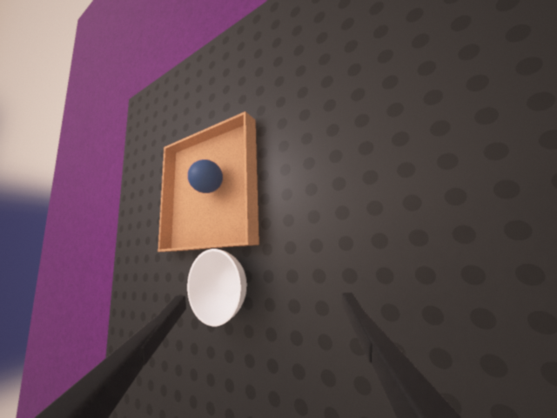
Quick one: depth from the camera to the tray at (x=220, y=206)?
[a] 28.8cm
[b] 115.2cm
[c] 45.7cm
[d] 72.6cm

[c]

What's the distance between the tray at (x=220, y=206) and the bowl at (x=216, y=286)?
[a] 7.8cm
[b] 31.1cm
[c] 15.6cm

[c]

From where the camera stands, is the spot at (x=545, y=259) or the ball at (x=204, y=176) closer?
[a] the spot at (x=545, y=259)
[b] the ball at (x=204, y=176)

[a]

